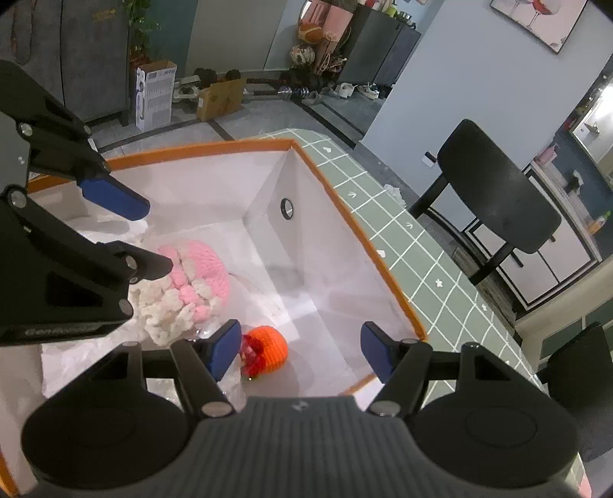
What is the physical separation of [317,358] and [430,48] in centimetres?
177.2

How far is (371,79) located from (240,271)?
3.226 metres

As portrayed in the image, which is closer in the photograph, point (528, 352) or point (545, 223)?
point (545, 223)

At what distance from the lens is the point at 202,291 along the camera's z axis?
23.2 centimetres

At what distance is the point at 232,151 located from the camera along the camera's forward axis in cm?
23.4

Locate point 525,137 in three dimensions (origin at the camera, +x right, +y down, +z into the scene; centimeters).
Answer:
(119.5, -64.7, 109.3)

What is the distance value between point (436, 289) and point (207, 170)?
33.6cm

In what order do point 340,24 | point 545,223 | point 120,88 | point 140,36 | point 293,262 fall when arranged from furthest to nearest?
point 340,24 > point 120,88 > point 140,36 > point 545,223 > point 293,262

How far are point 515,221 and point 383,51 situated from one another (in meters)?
2.733

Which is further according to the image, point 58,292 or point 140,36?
point 140,36

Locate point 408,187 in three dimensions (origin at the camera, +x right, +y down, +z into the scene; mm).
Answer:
(713, -478, 1815)

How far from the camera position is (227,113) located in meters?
1.678

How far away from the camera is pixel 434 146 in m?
1.539

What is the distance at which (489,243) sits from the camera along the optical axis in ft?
5.246

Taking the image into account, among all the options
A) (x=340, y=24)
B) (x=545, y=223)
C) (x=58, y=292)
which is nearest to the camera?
(x=58, y=292)

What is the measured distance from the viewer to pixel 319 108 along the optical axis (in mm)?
2161

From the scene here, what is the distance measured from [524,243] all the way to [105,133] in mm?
2022

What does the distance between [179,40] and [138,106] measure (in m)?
0.610

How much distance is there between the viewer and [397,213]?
1.457 feet

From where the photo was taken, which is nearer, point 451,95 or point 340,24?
point 451,95

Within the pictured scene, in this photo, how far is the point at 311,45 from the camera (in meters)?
2.013

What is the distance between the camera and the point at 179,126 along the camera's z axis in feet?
4.888

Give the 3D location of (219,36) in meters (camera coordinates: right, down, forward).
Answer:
(-0.603, -1.599, 1.549)
